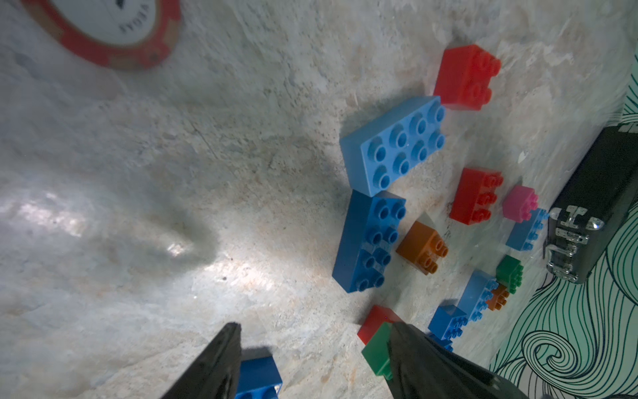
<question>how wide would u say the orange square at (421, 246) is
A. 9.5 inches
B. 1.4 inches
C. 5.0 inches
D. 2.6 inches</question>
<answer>B</answer>
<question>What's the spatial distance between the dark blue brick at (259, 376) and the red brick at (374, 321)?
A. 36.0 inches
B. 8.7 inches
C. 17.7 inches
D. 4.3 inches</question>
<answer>D</answer>
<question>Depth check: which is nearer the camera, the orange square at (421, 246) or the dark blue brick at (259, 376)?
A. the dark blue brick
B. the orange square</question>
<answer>A</answer>
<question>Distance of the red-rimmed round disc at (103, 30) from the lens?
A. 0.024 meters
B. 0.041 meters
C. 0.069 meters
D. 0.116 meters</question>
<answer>C</answer>
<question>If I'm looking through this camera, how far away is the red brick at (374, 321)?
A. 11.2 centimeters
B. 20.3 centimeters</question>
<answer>B</answer>
